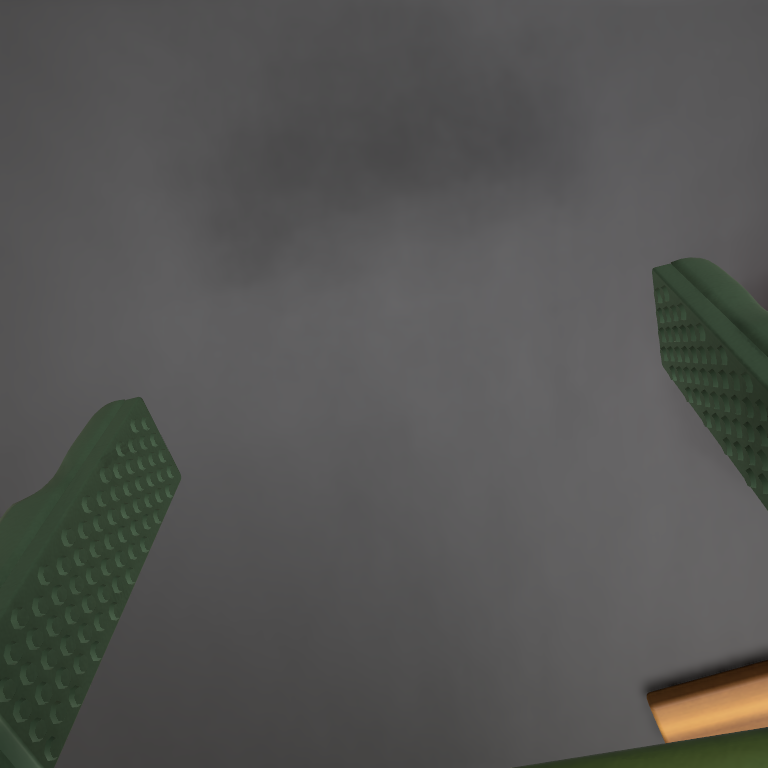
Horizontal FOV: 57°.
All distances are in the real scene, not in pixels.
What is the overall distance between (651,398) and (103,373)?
17.5cm

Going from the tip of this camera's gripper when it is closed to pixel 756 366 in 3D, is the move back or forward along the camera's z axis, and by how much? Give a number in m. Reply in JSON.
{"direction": "back", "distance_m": 0.049}

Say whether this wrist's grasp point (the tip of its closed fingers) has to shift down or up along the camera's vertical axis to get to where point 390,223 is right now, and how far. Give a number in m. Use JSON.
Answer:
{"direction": "up", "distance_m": 0.045}

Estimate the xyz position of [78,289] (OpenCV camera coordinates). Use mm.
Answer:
(-91, -28, 213)

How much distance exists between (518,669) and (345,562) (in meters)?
0.09

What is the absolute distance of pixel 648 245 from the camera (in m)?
0.20

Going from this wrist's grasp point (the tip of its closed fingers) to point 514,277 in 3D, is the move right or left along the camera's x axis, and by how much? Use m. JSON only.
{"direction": "right", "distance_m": 0.036}

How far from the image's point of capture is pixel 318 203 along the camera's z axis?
199mm

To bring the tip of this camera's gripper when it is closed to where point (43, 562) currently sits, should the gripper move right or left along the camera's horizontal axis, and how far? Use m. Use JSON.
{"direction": "left", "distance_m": 0.054}

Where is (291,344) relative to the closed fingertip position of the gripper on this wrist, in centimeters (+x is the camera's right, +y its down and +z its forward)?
(-3.1, -1.2, 7.4)

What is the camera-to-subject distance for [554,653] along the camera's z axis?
283mm

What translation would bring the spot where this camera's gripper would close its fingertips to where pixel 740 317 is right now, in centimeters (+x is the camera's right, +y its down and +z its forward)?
(5.2, -1.0, -3.8)

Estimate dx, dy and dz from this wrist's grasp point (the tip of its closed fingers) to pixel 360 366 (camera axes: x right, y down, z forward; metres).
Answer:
(-0.010, -0.005, 0.077)

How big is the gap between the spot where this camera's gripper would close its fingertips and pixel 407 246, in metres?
0.07

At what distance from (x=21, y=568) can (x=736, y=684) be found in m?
0.28

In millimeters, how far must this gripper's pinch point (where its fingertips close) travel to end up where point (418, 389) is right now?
81

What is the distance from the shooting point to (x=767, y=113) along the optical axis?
0.611 ft

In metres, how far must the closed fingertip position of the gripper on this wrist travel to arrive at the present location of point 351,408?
0.09

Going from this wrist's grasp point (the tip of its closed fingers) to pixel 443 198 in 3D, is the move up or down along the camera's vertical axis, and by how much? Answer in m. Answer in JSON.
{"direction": "up", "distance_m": 0.051}

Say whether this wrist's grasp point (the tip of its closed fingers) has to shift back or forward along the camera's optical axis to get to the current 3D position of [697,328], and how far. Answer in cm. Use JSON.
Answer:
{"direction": "back", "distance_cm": 3.3}
